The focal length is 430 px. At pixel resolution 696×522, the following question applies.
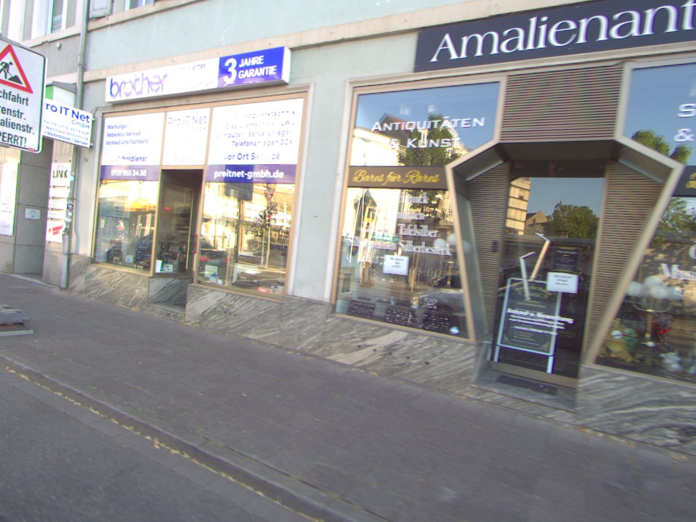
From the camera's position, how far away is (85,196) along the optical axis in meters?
8.14

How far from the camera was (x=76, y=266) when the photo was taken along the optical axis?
807cm

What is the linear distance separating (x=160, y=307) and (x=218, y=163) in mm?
2444

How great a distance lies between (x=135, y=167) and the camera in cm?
741

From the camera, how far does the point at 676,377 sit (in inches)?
151

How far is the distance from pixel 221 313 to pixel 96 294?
10.3ft

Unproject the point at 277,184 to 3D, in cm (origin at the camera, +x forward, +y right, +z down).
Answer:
(592, -97, -102)

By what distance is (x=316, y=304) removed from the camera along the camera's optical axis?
5.38 meters

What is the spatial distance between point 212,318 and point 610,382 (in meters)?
4.96

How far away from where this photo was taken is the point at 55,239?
8532mm

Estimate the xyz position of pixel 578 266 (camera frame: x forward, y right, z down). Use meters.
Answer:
(4.82, 2.57, 0.06)

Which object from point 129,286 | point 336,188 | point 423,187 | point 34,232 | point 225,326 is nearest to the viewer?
point 423,187

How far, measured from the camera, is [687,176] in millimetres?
3705

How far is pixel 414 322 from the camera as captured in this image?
5334mm

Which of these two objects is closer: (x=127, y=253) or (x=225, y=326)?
(x=225, y=326)

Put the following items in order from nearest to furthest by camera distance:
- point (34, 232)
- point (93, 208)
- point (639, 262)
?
point (639, 262) < point (93, 208) < point (34, 232)

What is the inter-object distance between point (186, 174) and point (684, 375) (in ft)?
24.2

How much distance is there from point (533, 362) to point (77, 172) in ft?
28.5

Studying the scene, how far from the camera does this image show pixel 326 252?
215 inches

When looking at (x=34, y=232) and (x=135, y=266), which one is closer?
(x=135, y=266)

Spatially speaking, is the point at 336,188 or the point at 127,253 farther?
the point at 127,253

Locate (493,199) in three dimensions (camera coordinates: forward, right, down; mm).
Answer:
(5184, 1739, -702)

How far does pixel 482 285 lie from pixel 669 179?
2.09 meters
